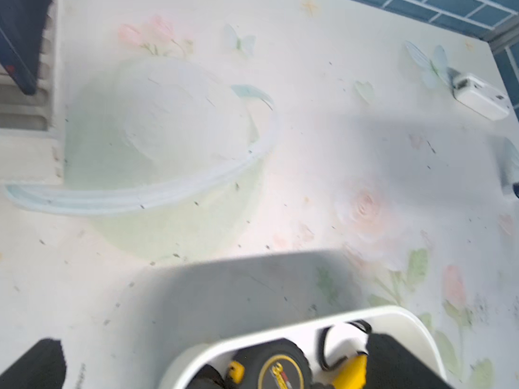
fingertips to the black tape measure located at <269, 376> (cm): 18.0
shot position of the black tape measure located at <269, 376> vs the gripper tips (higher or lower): lower
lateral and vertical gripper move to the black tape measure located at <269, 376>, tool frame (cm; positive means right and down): (4.2, 15.4)
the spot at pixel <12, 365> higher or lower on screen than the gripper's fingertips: lower
